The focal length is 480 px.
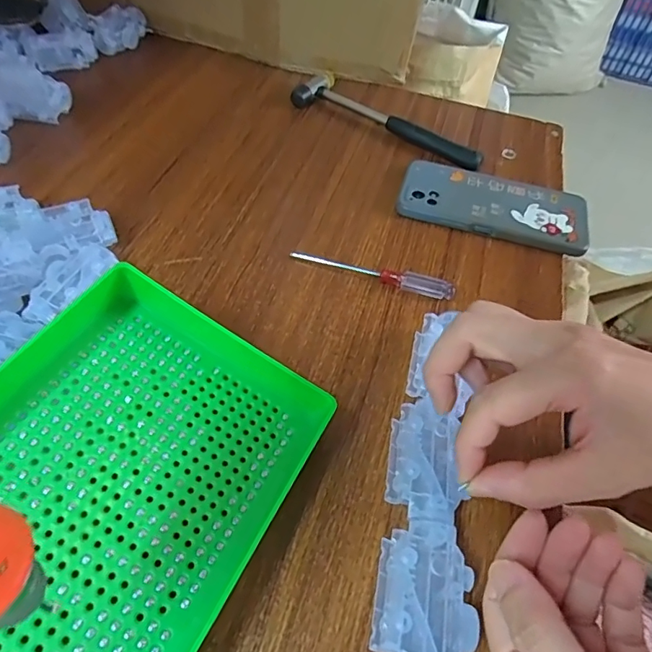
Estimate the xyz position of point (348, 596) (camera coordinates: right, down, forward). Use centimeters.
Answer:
(1.2, 13.7, 24.5)

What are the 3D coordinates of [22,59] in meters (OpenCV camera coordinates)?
(-0.297, -0.261, 0.473)

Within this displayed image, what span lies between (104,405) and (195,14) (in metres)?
0.496

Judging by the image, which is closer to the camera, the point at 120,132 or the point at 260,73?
the point at 120,132

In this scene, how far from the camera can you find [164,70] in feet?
1.750

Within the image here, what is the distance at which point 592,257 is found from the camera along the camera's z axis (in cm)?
63.9

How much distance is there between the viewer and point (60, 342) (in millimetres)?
262

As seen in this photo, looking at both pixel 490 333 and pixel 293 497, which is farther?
pixel 293 497

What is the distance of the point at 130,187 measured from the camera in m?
0.422

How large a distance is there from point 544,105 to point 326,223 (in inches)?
74.26

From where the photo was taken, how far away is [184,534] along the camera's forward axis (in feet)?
0.788

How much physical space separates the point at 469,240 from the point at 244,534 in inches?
11.60

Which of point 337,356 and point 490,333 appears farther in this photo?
point 337,356

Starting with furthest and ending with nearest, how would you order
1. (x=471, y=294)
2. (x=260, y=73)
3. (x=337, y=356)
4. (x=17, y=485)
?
(x=260, y=73) → (x=471, y=294) → (x=337, y=356) → (x=17, y=485)

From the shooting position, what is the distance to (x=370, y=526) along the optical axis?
266 mm

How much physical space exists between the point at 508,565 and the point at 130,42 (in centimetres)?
61.7

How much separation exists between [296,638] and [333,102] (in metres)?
0.484

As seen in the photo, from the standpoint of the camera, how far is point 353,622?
238 mm

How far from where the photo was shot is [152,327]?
288 mm

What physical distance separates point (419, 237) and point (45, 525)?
32.9 centimetres

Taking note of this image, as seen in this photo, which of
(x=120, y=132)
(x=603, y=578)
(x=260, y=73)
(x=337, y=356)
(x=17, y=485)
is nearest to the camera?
(x=603, y=578)

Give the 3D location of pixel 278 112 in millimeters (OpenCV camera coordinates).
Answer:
(-49, -222, 504)

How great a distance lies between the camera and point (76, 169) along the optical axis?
1.412 ft
